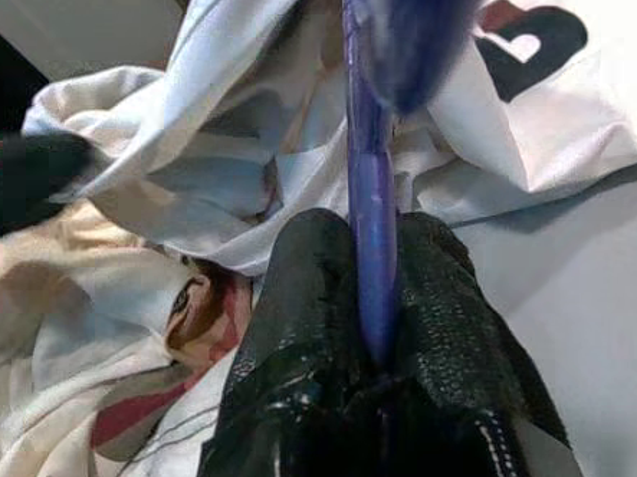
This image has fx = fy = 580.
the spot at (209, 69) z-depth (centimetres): 17.9
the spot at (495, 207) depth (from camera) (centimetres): 24.3
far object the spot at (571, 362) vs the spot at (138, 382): spot at (138, 382)
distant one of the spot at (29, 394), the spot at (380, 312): spot at (29, 394)
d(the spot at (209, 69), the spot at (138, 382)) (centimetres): 18.3
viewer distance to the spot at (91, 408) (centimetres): 29.6
